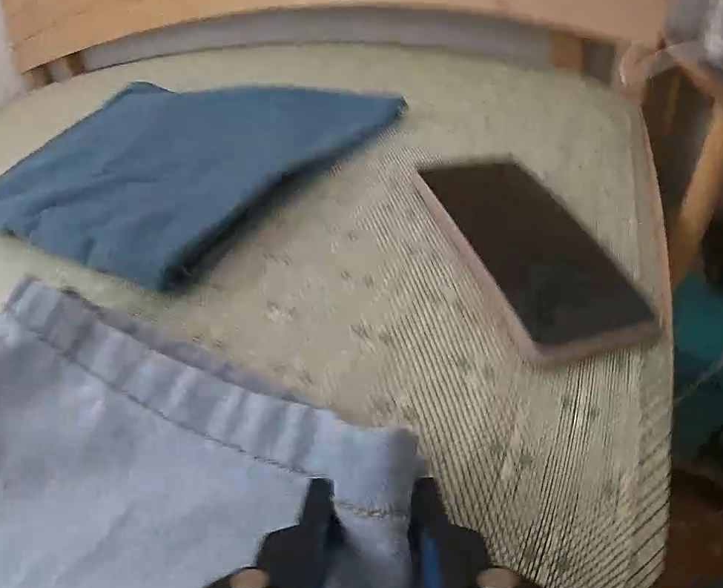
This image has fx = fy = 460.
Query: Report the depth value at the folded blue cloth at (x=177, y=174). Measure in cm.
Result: 30.1 cm
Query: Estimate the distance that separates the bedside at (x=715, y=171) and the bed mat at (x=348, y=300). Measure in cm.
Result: 29.9 cm
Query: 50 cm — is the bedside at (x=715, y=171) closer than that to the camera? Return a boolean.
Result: true
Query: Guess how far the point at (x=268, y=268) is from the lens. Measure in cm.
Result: 24.1 cm
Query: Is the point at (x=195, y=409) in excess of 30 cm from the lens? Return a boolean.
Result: false
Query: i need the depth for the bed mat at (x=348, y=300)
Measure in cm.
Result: 22.0 cm
